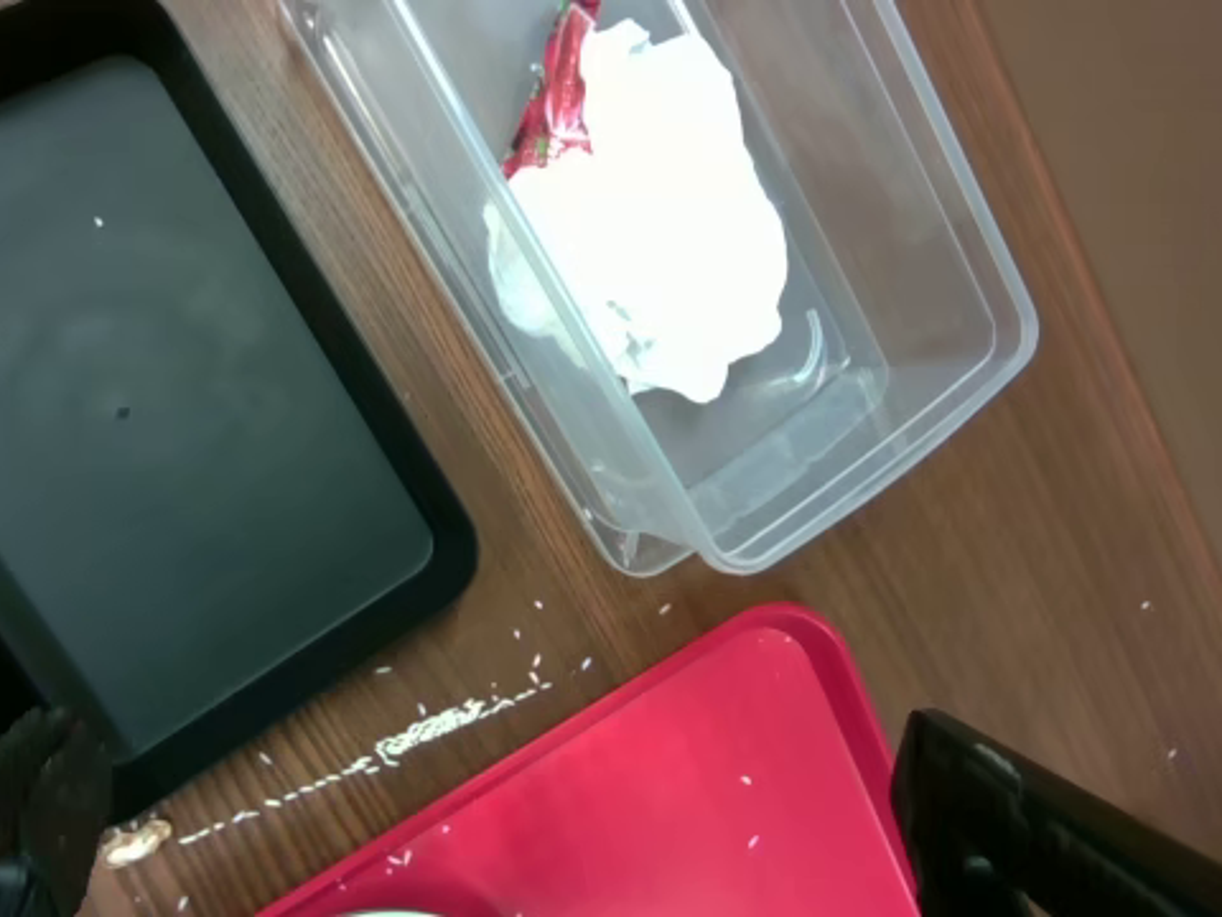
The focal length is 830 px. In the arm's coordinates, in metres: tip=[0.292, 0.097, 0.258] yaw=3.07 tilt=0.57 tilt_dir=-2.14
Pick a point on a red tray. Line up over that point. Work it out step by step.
Red tray: pixel (693, 803)
Where the gripper would land: (307, 562)
Gap right in the image ≈ 0.188 m
Gap up in the image ≈ -0.121 m
Image right, in the arm's axes = (cos(yaw), sin(yaw)) = (cos(3.07), sin(3.07)) = (-0.997, 0.072)
Image up, in the arm's axes = (-sin(yaw), cos(yaw)) = (-0.072, -0.997)
Move = gap right × image right + gap up × image up = 0.188 × (-0.997, 0.072) + (-0.121) × (-0.072, -0.997) = (-0.179, 0.134) m
Goal = tip + move = (0.292, 0.097) + (-0.179, 0.134) = (0.113, 0.231) m
Distance to move = √((-0.179)² + 0.134²) = 0.224 m
Lined up before the move (within 0.02 m)? 0.224 ≥ 0.02, so no
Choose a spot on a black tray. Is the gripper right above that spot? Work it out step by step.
Black tray: pixel (128, 485)
Where the gripper would land: (307, 562)
Gap right in the image ≈ -0.071 m
Gap up in the image ≈ 0.031 m
Image right, in the arm's axes = (cos(yaw), sin(yaw)) = (cos(3.07), sin(3.07)) = (-0.997, 0.072)
Image up, in the arm's axes = (-sin(yaw), cos(yaw)) = (-0.072, -0.997)
Move = gap right × image right + gap up × image up = -0.071 × (-0.997, 0.072) + 0.031 × (-0.072, -0.997) = (0.069, -0.036) m
Goal = tip + move = (0.292, 0.097) + (0.069, -0.036) = (0.361, 0.061) m
Distance to move = √(0.069² + (-0.036)²) = 0.078 m
Lined up (within 0.02 m)? 0.078 ≥ 0.02, so no
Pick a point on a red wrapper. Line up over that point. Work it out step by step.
Red wrapper: pixel (553, 131)
Where the gripper would land: (307, 562)
Gap right in the image ≈ 0.099 m
Gap up in the image ≈ 0.189 m
Image right, in the arm's axes = (cos(yaw), sin(yaw)) = (cos(3.07), sin(3.07)) = (-0.997, 0.072)
Image up, in the arm's axes = (-sin(yaw), cos(yaw)) = (-0.072, -0.997)
Move = gap right × image right + gap up × image up = 0.099 × (-0.997, 0.072) + 0.189 × (-0.072, -0.997) = (-0.112, -0.181) m
Goal = tip + move = (0.292, 0.097) + (-0.112, -0.181) = (0.180, -0.084) m
Distance to move = √((-0.112)² + (-0.181)²) = 0.213 m
Lined up before the move (within 0.02 m)? 0.213 ≥ 0.02, so no
